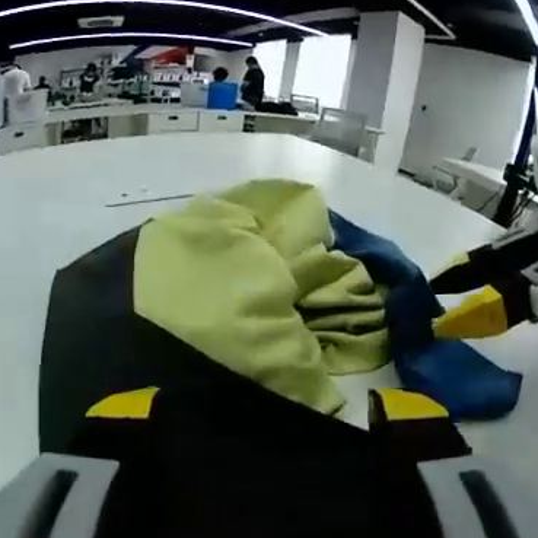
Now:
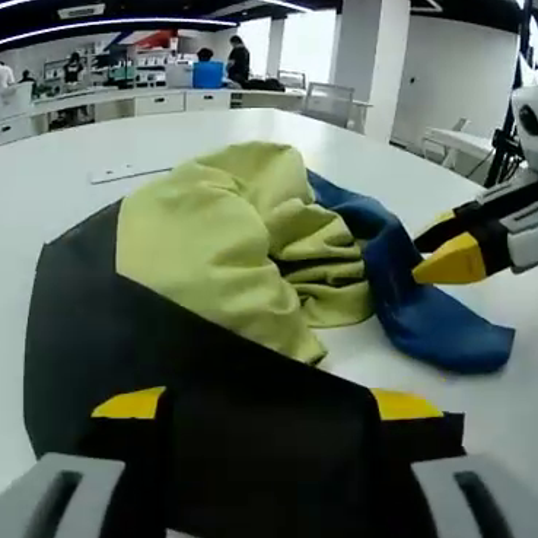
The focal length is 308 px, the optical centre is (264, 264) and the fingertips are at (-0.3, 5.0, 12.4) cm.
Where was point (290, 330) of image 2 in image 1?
[312, 381]
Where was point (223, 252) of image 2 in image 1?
[246, 299]
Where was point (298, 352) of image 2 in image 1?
[319, 402]
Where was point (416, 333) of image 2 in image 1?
[431, 380]
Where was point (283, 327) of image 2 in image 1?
[306, 378]
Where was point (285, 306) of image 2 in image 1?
[308, 359]
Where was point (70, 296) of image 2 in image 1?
[86, 327]
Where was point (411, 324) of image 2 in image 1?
[428, 372]
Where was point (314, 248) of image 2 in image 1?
[336, 296]
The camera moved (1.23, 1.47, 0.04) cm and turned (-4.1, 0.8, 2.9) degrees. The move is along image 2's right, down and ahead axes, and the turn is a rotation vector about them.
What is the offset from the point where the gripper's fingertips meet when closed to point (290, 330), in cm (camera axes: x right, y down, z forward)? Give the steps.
In image 1: (312, 381)
Lens distortion: too large to triangulate
Depth by eye ≈ 16.0 cm
Right of the camera = (x - centre x) * depth / focal length = (290 - 264) * 16.0 / 308 = 1.4 cm
Down from the camera = (y - centre y) * depth / focal length = (330 - 264) * 16.0 / 308 = 3.4 cm
Offset = (right, down, depth) - fingertips = (1.4, 3.4, 16.0) - (-0.3, 5.0, 12.4) = (1.7, -1.6, 3.6) cm
Between the fingers? no
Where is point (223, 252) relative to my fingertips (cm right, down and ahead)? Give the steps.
In image 1: (246, 299)
Lens distortion: small
Without the rotation = (246, 299) rotated by (4.1, -0.8, -2.9) degrees = (243, 278)
Parallax in y = 278 - 252 = 26 px
Pixels from centre = 278 - 264 = 14 px
Depth = (focal length * move down - pixels from centre * move ahead) / parallax = (308 * 1.47 - 14 * 0.04) / 26 = (452.76 - 0.56) / 26 = 452.2 / 26 = 17.4 cm
Right of the camera = (x - centre x) * depth / focal length = (223 - 264) * 17.4 / 308 = -2.3 cm
Down from the camera = (y - centre y) * depth / focal length = (252 - 264) * 17.4 / 308 = -0.7 cm
Offset = (right, down, depth) - fingertips = (-2.3, -0.7, 17.4) - (-0.3, 5.0, 12.4) = (-2.0, -5.7, 5.0) cm
Between the fingers? no
